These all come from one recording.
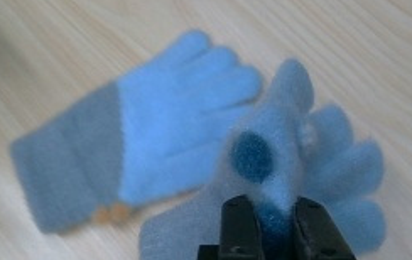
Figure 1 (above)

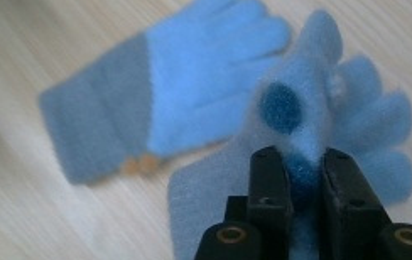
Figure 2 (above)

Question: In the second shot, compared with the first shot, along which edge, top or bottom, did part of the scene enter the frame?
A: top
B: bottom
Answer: B: bottom

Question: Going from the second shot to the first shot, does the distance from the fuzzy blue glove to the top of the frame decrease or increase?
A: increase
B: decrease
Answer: A: increase

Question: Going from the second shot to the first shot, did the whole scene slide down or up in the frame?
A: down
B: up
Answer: A: down

